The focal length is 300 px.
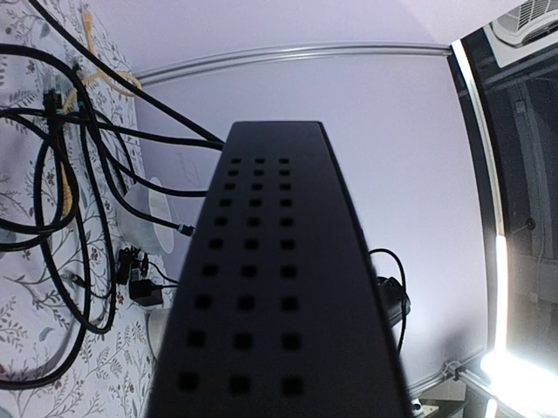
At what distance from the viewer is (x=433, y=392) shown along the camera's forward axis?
74.6 centimetres

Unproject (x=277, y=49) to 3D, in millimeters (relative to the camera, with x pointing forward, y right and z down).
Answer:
(678, 4, -391)

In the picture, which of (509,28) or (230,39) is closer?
(230,39)

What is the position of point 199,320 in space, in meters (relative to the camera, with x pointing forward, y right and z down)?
(0.036, -0.010, 0.015)

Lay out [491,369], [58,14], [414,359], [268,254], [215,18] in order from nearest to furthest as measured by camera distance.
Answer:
[268,254] < [58,14] < [215,18] < [491,369] < [414,359]

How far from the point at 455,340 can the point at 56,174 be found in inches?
42.88

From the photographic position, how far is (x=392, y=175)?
2.466 feet

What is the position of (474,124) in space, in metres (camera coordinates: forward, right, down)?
(1.840, 1.494, -0.608)

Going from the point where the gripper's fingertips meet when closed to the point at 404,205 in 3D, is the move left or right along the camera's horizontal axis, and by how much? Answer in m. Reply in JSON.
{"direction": "right", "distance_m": 0.347}

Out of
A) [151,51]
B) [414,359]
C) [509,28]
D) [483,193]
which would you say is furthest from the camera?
[483,193]

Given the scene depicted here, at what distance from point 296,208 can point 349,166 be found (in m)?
0.71

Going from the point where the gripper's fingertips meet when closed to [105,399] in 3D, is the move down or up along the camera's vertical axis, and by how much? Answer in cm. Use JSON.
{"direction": "down", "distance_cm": 14.0}

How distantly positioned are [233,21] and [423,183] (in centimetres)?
64.1

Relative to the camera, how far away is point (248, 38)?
61.2 centimetres

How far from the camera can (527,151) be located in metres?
1.69

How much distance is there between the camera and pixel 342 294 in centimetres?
3.9

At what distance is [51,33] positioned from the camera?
0.23m

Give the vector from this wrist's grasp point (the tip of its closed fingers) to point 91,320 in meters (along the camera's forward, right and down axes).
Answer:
(0.155, -0.189, 0.066)

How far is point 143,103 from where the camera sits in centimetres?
64.5

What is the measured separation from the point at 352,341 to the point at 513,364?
0.87m

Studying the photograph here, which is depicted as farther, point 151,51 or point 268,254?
point 151,51

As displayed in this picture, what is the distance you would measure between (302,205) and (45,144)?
258 mm

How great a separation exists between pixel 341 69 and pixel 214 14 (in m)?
0.38

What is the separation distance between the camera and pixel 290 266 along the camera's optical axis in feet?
0.14

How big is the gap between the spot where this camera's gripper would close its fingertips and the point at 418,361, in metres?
0.92

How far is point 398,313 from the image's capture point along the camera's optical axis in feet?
1.27
